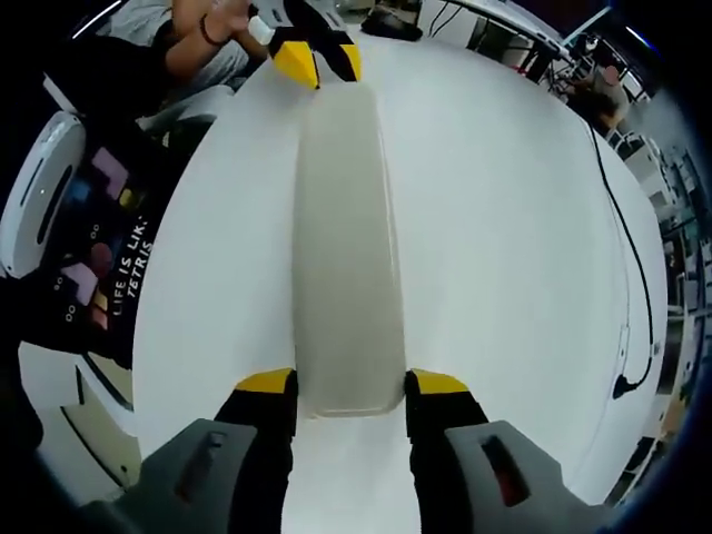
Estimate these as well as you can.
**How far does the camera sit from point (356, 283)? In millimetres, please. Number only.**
118

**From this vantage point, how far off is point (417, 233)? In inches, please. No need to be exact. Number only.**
6

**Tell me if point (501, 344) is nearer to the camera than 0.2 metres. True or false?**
True.

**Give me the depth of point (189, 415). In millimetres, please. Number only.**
123

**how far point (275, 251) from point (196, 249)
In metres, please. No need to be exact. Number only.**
0.07

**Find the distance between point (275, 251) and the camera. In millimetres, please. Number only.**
153

